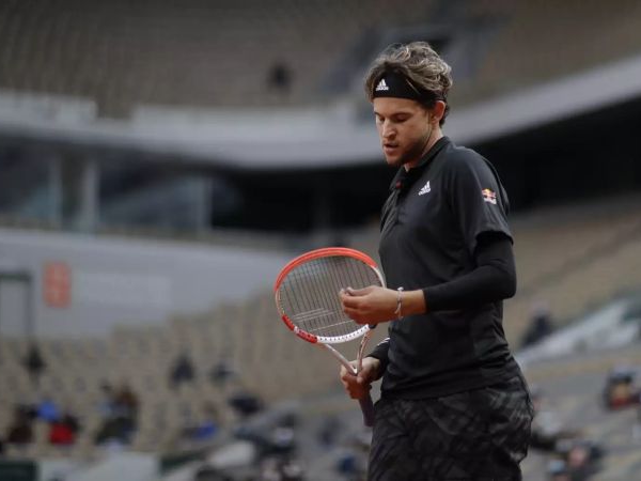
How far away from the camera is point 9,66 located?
113 ft

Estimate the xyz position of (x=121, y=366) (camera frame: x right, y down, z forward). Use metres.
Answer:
(-3.84, 2.42, 28.67)

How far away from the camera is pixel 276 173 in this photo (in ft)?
125

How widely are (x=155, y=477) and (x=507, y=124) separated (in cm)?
1507

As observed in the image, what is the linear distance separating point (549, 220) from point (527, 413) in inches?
1247

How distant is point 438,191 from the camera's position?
13.8 ft

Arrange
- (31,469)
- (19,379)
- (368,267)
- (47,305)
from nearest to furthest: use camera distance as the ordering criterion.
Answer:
(368,267), (31,469), (19,379), (47,305)

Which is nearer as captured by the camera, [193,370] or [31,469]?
[31,469]

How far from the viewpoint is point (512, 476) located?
4.15 metres

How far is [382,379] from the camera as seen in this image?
4.38 m

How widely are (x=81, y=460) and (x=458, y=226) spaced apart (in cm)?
1921

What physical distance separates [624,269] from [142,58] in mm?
14955

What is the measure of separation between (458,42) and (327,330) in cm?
3354

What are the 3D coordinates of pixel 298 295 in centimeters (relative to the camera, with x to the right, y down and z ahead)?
(-7, 17, 449)

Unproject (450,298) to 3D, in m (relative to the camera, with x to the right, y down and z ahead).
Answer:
(0.36, 0.16, 4.05)

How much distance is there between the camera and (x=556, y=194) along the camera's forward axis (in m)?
37.8

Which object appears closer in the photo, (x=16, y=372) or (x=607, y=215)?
(x=16, y=372)

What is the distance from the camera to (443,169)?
422 centimetres

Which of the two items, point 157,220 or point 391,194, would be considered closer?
point 391,194

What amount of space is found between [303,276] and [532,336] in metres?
21.1

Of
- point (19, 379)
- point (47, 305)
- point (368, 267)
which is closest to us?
point (368, 267)

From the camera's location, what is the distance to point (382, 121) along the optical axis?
4.34 metres

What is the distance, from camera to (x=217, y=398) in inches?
1044
